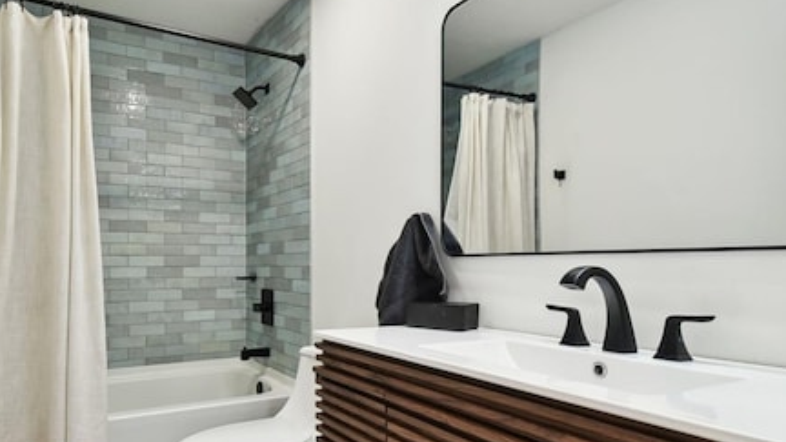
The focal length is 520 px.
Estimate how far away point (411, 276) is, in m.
1.73
